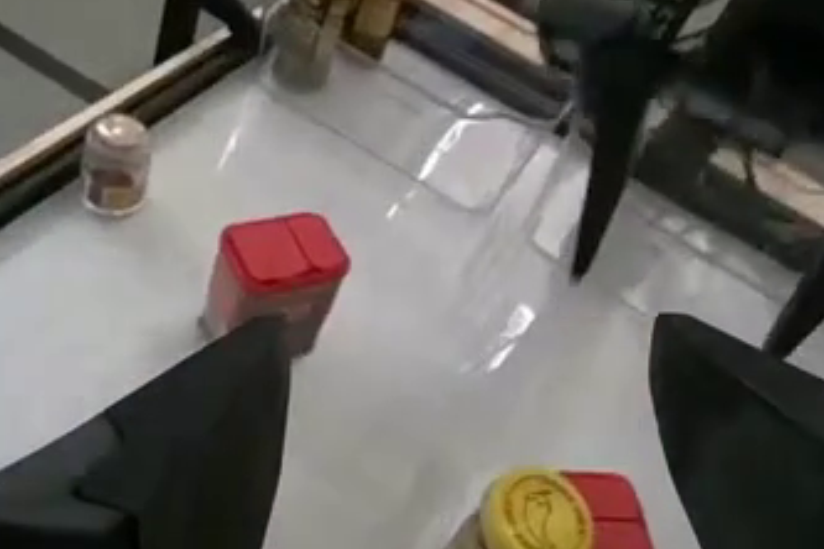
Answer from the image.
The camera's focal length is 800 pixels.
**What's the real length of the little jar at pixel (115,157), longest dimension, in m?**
0.066 m

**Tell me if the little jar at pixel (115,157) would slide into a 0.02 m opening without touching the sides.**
Nope

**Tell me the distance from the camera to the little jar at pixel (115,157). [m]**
0.492 m

